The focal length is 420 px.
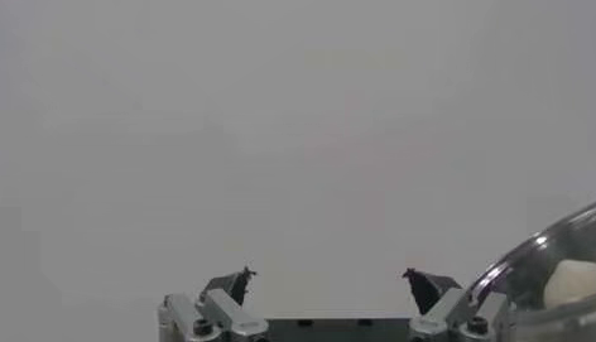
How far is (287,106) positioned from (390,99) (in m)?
0.18

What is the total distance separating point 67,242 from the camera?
0.56 metres

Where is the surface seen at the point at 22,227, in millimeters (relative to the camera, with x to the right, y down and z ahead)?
(-369, 76, 556)

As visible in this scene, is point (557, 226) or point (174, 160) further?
point (174, 160)

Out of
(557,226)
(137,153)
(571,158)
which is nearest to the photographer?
(557,226)

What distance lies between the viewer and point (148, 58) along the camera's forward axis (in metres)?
0.63

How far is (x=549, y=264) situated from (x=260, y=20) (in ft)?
1.76

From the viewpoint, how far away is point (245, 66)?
0.66 m

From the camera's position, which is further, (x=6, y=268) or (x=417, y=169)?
(x=417, y=169)

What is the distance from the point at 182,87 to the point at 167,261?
0.26 metres

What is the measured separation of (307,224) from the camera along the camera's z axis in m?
0.62

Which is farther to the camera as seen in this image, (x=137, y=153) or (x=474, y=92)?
(x=474, y=92)

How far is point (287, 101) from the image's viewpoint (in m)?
0.66

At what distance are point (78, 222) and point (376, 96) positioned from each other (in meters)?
0.49

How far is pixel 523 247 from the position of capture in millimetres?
486

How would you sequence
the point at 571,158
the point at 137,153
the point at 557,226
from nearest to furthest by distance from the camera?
the point at 557,226 < the point at 137,153 < the point at 571,158

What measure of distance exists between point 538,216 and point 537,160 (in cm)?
9.8

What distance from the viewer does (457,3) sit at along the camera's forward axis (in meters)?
0.76

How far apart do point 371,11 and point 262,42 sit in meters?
0.20

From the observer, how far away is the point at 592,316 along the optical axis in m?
0.26

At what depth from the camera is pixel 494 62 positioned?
0.75 meters

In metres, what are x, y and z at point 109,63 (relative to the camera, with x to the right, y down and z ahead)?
(-0.276, -0.157, 0.615)

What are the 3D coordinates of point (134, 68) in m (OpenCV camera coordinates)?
(-0.241, -0.151, 0.620)
